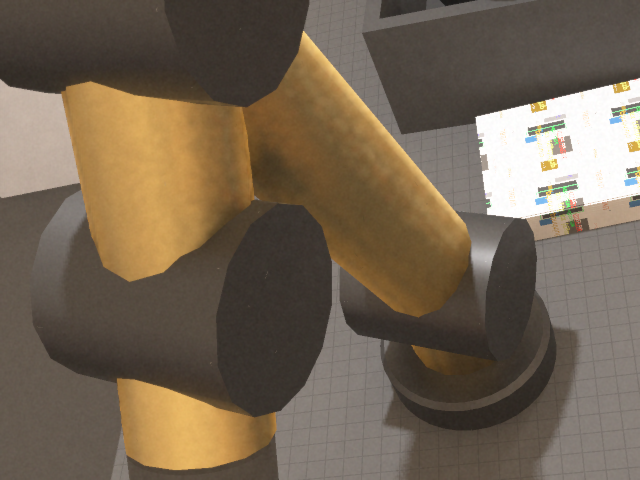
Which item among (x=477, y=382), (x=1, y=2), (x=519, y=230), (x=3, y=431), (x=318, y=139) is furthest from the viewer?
(x=3, y=431)

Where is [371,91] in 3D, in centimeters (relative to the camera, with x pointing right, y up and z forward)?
(4.8, 14.0, 98.6)

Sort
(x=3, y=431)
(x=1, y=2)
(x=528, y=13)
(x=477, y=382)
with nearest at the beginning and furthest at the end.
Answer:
(x=1, y=2), (x=477, y=382), (x=528, y=13), (x=3, y=431)

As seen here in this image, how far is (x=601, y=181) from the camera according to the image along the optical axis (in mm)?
790

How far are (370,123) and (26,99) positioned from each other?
161.0 cm

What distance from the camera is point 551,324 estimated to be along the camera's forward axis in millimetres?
741

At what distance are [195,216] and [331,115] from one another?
3.53 inches

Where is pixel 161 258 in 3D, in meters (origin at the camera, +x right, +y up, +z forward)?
(-0.064, -0.007, 0.424)

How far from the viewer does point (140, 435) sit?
46.2 centimetres

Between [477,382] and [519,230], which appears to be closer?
[519,230]

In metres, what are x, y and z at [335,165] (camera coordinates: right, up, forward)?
(0.007, 0.035, 0.488)

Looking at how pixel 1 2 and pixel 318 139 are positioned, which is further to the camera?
pixel 318 139

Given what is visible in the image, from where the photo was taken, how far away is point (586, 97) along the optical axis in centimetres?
84.9

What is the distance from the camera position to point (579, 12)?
80.8 cm

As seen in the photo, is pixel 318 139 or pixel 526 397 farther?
pixel 526 397

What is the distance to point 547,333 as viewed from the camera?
71.9cm

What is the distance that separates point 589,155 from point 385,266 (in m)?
0.30

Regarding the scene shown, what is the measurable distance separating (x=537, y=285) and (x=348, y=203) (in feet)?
1.03

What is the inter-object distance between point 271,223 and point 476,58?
18.38 inches

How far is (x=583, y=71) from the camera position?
854 millimetres

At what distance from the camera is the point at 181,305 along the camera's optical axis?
16.50 inches

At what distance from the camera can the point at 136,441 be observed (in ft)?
1.53

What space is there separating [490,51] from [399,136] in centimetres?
12.5
